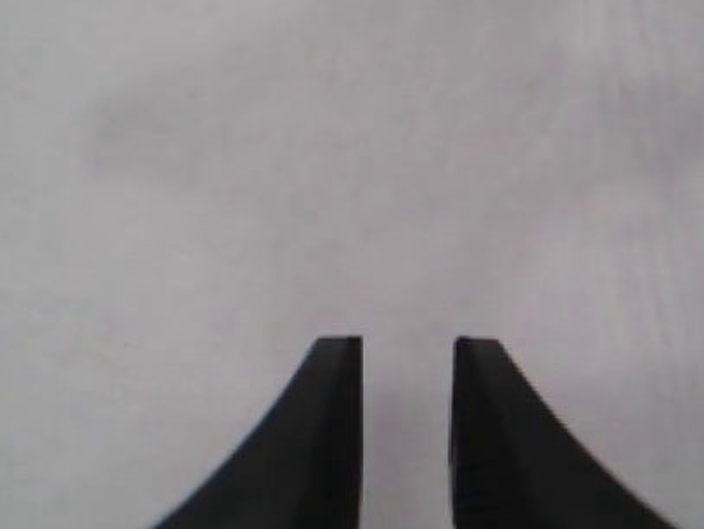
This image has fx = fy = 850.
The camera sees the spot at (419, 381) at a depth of 26 cm.
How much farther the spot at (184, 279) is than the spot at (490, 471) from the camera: 16 cm.
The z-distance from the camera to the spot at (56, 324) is 25 cm.
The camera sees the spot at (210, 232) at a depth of 25 cm.
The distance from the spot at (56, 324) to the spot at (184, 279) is 4 cm.
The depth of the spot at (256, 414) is 25 cm.
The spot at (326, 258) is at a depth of 25 cm.
